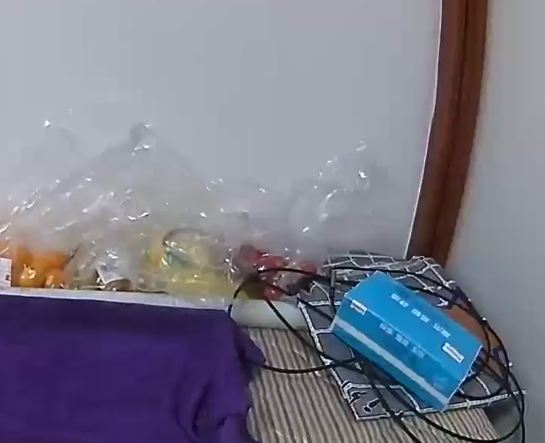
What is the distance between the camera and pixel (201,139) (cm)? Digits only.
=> 64.8
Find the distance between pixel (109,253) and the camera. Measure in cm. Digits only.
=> 55.5
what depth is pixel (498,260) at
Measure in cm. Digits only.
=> 62.0
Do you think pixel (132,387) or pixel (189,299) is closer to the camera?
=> pixel (132,387)
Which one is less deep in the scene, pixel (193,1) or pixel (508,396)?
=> pixel (508,396)
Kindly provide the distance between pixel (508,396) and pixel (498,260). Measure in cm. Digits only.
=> 19.4
